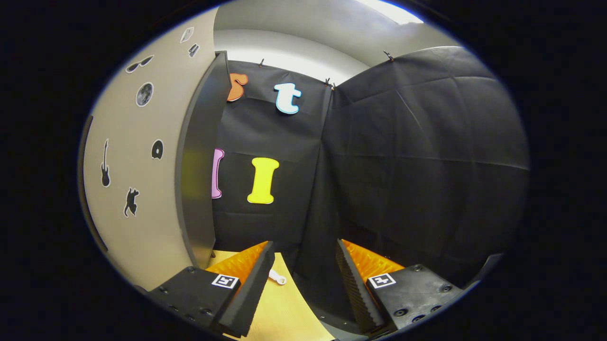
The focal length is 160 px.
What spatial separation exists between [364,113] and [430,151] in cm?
40.6

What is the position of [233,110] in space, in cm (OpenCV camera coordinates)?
(-39.5, -40.2, 71.0)

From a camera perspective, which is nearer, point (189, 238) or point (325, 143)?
point (189, 238)

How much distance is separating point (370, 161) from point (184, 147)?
67.5 centimetres

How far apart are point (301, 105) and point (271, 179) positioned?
0.573 metres

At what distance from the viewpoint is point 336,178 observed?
31.97 inches

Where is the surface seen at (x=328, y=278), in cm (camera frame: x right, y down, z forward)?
(15.9, 77.4, 76.4)

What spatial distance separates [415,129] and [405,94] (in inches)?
7.65

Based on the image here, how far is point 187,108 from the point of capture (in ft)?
0.837

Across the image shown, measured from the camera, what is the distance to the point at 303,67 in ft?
3.009

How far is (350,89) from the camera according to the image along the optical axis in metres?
0.771

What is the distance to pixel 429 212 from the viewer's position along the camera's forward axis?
0.362 m

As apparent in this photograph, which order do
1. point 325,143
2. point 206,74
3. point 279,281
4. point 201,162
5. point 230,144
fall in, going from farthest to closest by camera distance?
point 325,143 → point 230,144 → point 279,281 → point 201,162 → point 206,74

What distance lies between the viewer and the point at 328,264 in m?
0.787

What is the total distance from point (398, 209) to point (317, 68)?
1273 millimetres

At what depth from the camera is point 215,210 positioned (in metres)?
0.722

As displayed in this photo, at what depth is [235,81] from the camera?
68.7cm

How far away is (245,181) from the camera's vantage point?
79.2cm

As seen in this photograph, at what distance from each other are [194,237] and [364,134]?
83.3cm

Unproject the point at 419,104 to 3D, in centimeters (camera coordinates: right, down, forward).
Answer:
(44.6, -30.7, 40.6)

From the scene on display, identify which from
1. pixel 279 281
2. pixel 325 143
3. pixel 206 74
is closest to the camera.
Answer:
pixel 206 74

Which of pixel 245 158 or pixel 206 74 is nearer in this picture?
pixel 206 74
